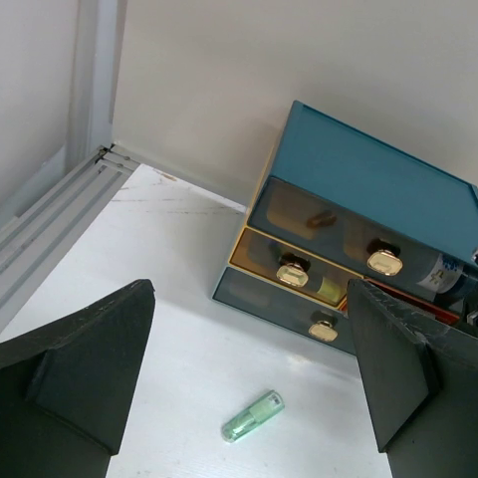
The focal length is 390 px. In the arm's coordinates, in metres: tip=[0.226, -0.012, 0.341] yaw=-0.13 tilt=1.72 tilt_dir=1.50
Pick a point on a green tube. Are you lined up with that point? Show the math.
Green tube: pixel (270, 403)
Where the gripper would land, going straight down: below the picture
Gap right in the picture ≈ 0.140 m
Gap up in the picture ≈ 0.124 m
Picture right, in the arm's axes = (cos(yaw), sin(yaw)) = (cos(-0.13), sin(-0.13)) = (0.992, -0.130)
Picture up, in the arm's axes = (-sin(yaw), cos(yaw)) = (0.130, 0.992)
Move = gap right × picture right + gap up × picture up = 0.140 × (0.992, -0.130) + 0.124 × (0.130, 0.992) = (0.155, 0.105) m
Target = tip + move = (0.226, -0.012) + (0.155, 0.105) = (0.381, 0.093) m
Length of the move = √(0.155² + 0.105²) = 0.187 m
Lined up (within 0.02 m)? 0.187 ≥ 0.02, so no
